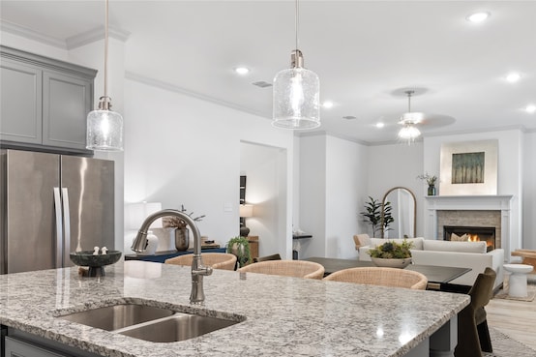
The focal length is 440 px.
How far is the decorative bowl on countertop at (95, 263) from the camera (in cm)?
233.6
